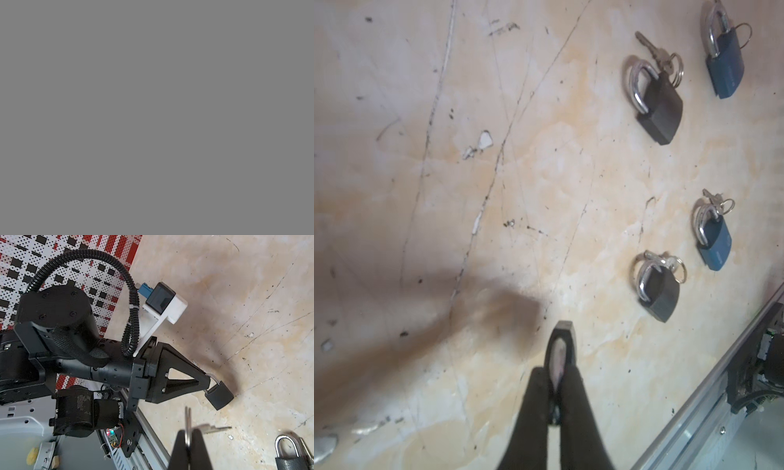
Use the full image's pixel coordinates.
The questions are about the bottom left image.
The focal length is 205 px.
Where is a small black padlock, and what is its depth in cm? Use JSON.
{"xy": [219, 396], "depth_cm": 29.4}
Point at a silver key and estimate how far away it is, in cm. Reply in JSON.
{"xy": [217, 429], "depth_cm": 31.2}
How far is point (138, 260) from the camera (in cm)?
63.6
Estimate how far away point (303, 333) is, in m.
0.259
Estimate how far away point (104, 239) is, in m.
0.653
